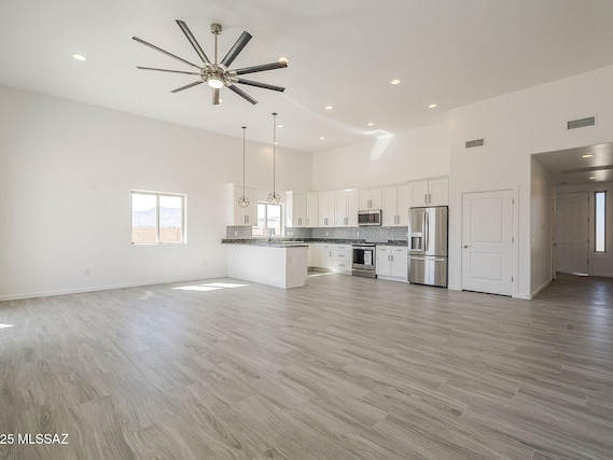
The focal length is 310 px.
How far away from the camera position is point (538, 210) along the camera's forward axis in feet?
19.6

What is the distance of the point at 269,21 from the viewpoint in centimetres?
378

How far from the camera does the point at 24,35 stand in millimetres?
4138

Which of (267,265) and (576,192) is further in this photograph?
(576,192)

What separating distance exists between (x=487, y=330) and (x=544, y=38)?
3.89 m

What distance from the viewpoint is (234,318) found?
441 centimetres

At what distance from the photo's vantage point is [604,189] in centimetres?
850

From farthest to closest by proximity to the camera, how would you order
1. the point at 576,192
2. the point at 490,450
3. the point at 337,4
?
the point at 576,192
the point at 337,4
the point at 490,450

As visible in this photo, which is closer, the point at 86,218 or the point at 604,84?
the point at 604,84

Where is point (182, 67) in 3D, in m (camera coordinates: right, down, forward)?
(-1.92, -2.54, 4.89)

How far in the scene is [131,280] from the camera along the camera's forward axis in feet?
22.8

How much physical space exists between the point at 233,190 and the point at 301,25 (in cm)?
509

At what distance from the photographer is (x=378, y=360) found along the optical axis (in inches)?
115

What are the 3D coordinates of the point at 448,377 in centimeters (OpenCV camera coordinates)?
(121, 125, 256)

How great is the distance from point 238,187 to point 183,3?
508 centimetres

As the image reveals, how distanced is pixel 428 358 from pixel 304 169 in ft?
27.1

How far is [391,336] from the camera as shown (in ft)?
11.7

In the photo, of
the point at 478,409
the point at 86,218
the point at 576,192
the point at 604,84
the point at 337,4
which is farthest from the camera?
the point at 576,192

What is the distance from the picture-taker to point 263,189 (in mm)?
9273

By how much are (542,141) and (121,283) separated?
28.6 ft

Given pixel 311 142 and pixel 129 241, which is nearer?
pixel 129 241

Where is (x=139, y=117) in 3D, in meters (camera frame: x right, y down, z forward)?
(-3.75, -2.53, 7.10)

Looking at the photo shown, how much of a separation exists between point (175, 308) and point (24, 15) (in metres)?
4.18
